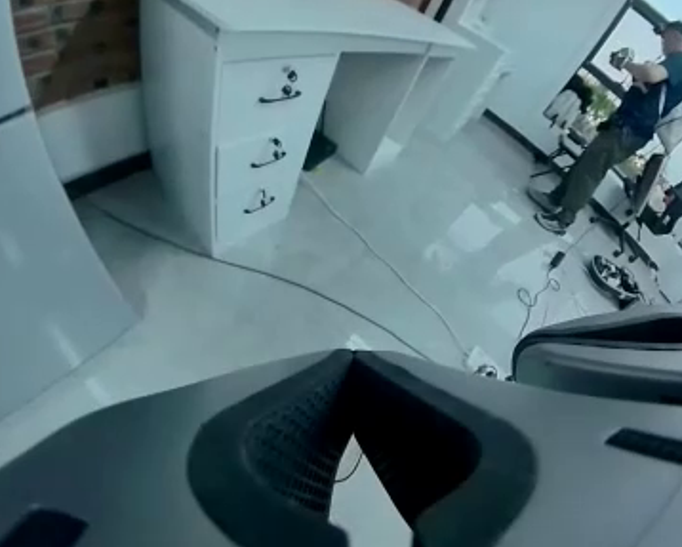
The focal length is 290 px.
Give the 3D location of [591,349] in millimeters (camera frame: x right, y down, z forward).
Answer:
(86, 31, 83)

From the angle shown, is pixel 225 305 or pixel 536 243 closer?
pixel 225 305

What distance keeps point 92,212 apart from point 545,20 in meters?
3.533

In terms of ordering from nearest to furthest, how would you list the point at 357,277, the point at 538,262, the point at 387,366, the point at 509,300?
the point at 387,366 → the point at 357,277 → the point at 509,300 → the point at 538,262

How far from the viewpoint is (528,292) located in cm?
135.4

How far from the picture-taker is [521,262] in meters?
1.458

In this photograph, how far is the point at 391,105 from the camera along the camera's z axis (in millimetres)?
1043

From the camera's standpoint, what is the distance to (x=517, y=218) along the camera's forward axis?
169.2cm

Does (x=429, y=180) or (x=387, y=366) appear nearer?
(x=387, y=366)

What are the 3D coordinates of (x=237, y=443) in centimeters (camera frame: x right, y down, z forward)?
(-2.1, 3.6, 5.6)

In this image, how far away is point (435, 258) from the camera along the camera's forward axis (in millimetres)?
1243

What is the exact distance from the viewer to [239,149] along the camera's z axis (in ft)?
1.946

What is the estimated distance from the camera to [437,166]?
1646 millimetres

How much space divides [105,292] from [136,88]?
0.663m

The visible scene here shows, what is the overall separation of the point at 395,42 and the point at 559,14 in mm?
2554

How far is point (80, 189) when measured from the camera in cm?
78.9

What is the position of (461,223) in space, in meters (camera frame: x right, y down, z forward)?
(0.643, -0.247, 1.439)

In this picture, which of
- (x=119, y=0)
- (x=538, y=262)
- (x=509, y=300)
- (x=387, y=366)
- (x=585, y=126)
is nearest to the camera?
(x=387, y=366)

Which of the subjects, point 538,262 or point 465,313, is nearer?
point 465,313

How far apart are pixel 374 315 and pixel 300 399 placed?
941mm

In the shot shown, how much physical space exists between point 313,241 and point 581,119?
10.148 feet

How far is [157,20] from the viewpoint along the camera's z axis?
42.4 cm

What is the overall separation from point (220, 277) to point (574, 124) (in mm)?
3406
